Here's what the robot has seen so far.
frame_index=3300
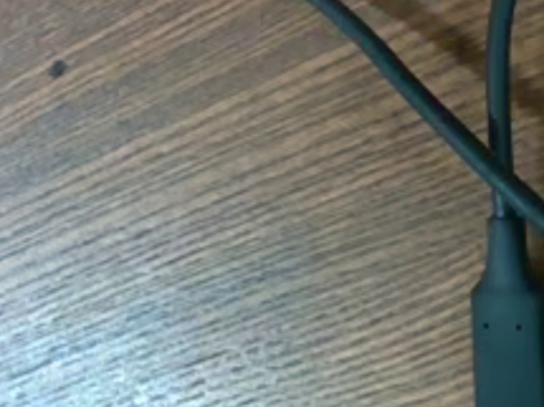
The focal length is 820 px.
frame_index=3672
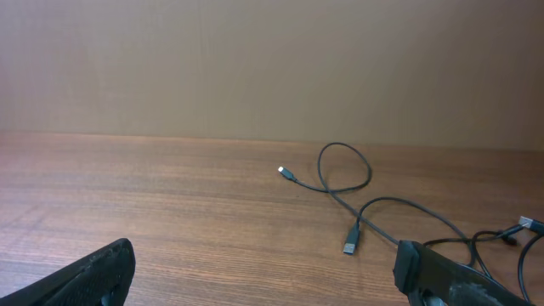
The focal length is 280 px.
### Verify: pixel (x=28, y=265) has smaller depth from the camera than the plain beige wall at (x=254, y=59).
Yes

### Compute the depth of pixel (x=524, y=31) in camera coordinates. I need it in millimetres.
The camera is 484 mm from pixel (x=524, y=31).

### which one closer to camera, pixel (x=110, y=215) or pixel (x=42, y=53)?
Going with pixel (x=110, y=215).

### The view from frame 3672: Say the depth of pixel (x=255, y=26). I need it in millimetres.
Estimated at 535 mm.

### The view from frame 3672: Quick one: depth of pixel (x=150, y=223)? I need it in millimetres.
384 mm, roughly.

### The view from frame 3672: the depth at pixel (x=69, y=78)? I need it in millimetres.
It's about 632 mm away.

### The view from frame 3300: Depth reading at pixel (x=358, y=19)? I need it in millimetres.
Approximately 154 mm.

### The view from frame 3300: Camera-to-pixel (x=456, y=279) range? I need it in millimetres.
149 mm from the camera.

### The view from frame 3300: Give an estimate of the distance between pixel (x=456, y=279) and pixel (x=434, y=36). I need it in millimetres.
About 47 mm.

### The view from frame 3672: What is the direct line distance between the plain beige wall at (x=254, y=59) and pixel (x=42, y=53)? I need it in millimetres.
About 486 mm apart.

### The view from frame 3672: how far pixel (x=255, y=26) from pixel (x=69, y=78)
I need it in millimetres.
That's roughly 451 mm.

